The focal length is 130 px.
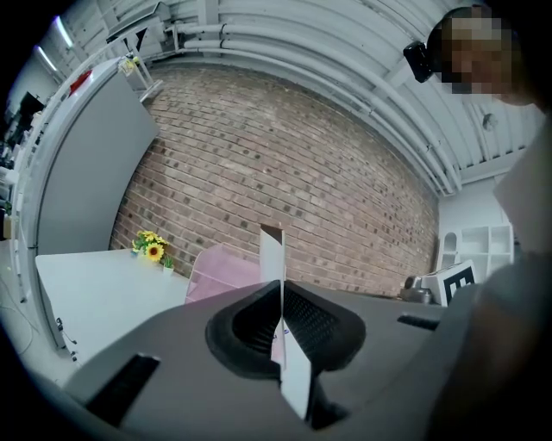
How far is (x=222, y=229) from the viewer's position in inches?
26.11

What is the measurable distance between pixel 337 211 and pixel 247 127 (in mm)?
812

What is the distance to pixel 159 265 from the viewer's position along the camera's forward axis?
533 mm

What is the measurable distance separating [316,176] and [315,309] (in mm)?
834

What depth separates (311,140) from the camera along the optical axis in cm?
82.2

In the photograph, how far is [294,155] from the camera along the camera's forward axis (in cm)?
78.3

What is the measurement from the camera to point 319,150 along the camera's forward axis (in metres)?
0.825

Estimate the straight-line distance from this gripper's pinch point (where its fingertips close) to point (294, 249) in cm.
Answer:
63.5

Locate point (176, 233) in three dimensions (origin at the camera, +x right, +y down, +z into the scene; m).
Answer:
(-0.555, 0.084, 0.608)

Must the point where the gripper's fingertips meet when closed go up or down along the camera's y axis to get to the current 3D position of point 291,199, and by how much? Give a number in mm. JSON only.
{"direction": "up", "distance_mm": 167}

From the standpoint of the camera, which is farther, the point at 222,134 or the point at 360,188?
the point at 360,188

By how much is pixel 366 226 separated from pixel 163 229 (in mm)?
1321

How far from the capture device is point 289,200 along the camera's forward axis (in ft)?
2.454

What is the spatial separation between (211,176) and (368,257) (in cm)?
118.2

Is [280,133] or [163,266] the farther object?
[280,133]

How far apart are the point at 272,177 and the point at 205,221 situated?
17.80 inches

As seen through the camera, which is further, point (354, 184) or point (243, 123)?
point (354, 184)

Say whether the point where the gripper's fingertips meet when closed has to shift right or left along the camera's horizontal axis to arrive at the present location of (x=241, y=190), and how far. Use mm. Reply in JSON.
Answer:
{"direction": "left", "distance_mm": 210}

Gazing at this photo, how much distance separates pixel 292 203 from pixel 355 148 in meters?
0.760

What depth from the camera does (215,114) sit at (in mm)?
704

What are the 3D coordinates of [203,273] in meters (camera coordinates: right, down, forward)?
(-0.181, 0.134, 0.279)

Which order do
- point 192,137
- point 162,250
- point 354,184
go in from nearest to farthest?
point 162,250, point 192,137, point 354,184

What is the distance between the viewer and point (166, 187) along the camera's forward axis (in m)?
0.613

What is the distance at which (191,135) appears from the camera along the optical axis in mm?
663

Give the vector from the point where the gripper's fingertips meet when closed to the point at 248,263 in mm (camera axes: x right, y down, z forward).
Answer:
(-142, 156, 474)

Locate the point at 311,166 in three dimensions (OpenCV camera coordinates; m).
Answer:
(0.224, -0.340, 0.799)

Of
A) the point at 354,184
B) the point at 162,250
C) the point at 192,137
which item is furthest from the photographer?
the point at 354,184
